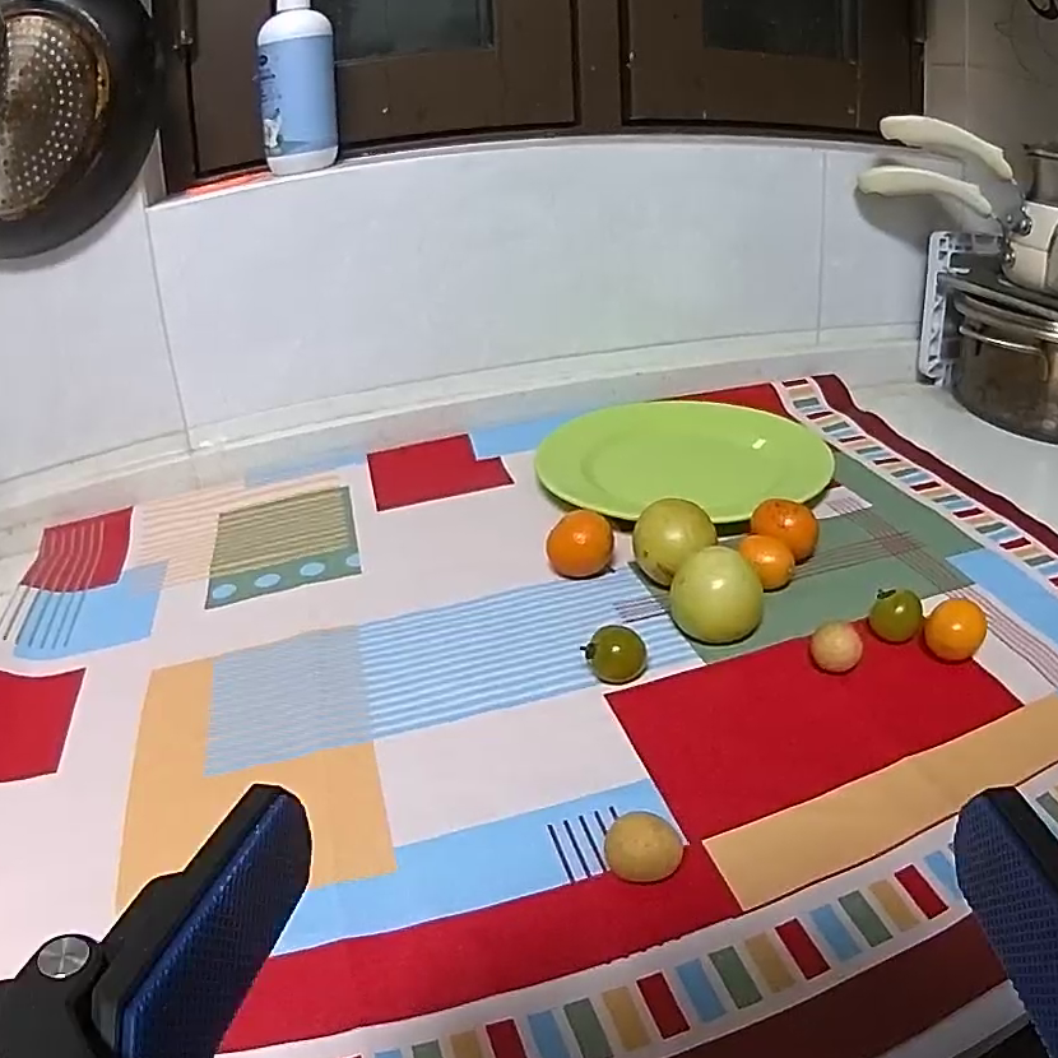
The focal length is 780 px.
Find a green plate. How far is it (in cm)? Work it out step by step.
Position in the image: (616, 459)
Edge pixels: (535, 457), (832, 465)
Size in pixels = √((832 - 535)² + (465 - 457)²) = 297 px
True size ≈ 22.1 cm
Depth = focal length × true size / size in pixels = 780 × 22.1 / 297 = 58.0 cm
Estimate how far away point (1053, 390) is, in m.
0.629
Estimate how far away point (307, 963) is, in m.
0.243
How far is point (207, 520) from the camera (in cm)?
54.4
